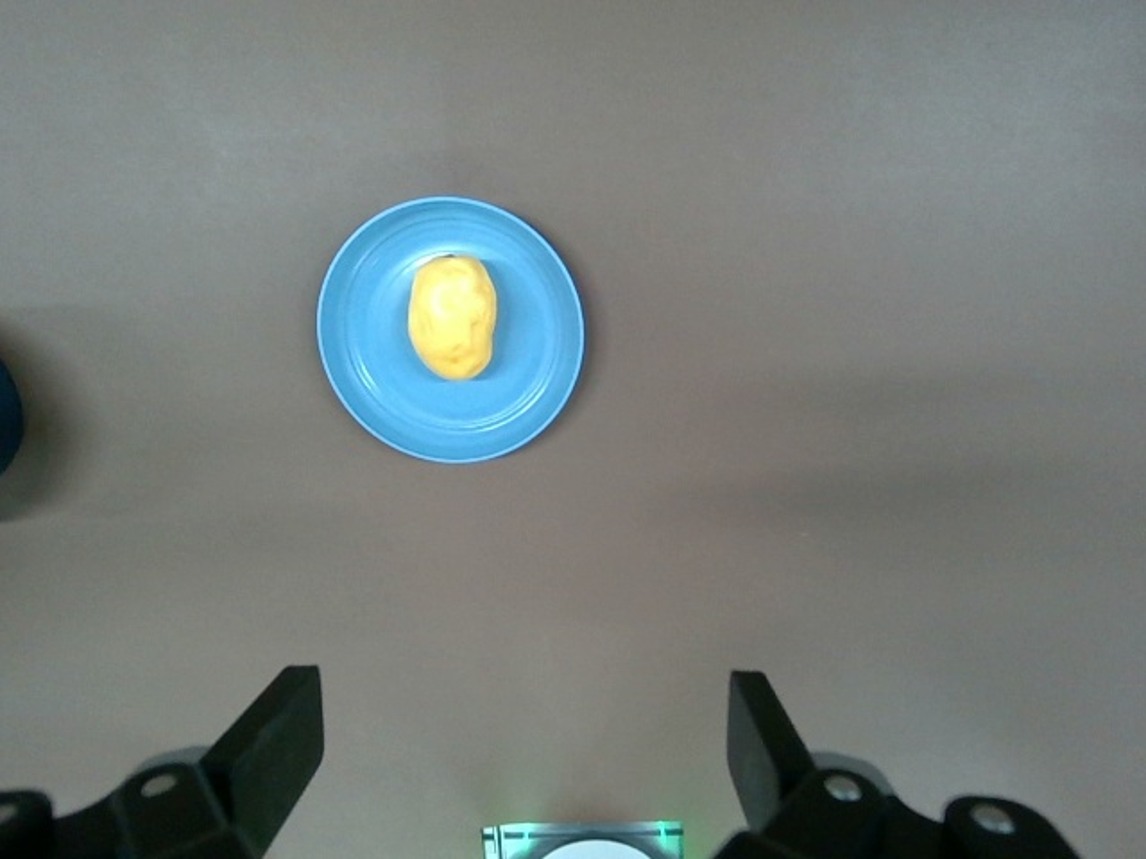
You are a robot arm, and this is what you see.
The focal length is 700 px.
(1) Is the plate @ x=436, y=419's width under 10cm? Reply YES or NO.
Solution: NO.
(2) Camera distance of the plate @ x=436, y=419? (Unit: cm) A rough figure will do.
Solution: 55cm.
